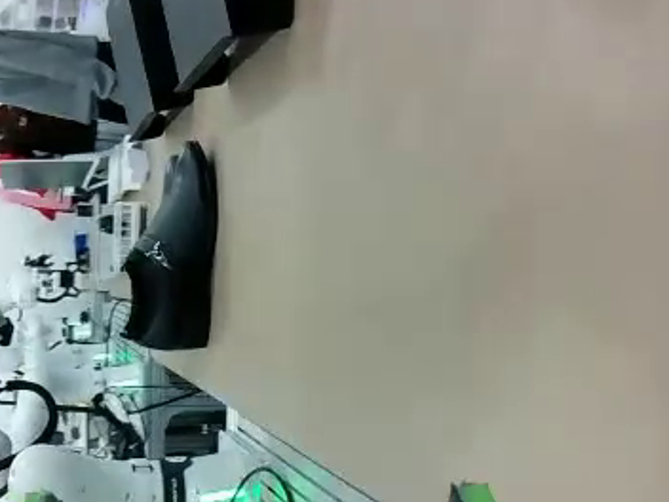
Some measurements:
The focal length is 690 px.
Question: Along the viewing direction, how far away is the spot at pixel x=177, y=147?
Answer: roughly 108.1 cm

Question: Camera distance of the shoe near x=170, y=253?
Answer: roughly 83.4 cm

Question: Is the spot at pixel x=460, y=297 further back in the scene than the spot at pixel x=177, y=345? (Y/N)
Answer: N

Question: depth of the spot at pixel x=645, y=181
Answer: roughly 26.7 cm

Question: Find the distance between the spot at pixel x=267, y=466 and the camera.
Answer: roughly 101.9 cm

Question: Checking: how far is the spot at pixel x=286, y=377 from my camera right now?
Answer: roughly 61.7 cm

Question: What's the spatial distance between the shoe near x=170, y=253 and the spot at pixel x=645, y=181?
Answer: roughly 65.8 cm

